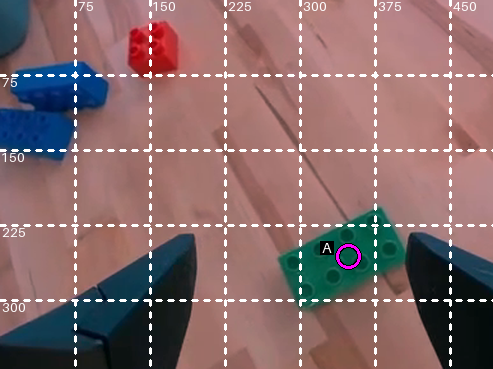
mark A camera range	22cm
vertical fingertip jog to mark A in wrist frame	6cm down
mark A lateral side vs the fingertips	right
